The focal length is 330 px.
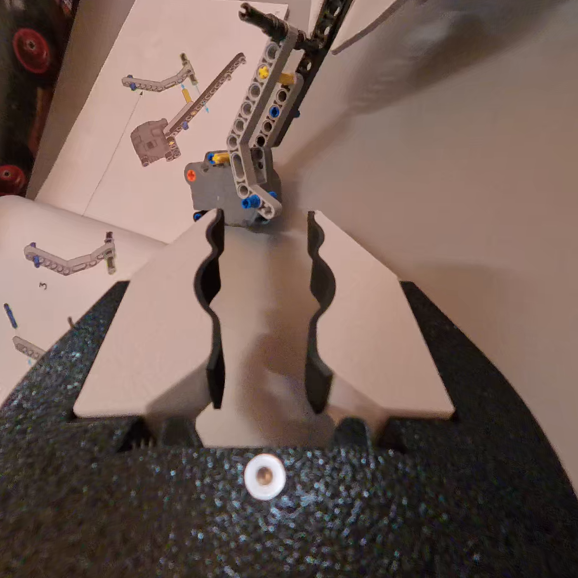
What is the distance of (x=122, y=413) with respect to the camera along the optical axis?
6.4cm

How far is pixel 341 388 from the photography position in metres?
0.07

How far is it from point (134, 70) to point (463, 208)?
0.25 meters

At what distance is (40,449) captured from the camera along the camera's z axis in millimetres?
58

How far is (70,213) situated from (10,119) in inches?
3.34

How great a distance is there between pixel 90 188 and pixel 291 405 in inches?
7.45

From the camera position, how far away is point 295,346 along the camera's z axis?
7.48 inches

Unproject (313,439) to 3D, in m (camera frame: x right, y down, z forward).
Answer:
(0.011, 0.075, 0.183)

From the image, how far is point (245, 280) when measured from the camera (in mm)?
197

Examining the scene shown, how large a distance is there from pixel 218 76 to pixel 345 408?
0.774 feet

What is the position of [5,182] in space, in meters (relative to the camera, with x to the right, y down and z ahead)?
(-0.190, -0.072, 0.202)

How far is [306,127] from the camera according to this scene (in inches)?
8.19

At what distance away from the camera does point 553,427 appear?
0.575 feet

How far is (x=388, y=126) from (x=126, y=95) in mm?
187

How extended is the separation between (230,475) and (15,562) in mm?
28

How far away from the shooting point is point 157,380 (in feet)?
0.23

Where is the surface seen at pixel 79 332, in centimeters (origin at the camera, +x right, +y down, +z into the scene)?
(-5.0, 1.0, 7.7)

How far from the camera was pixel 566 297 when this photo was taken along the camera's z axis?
0.598 ft
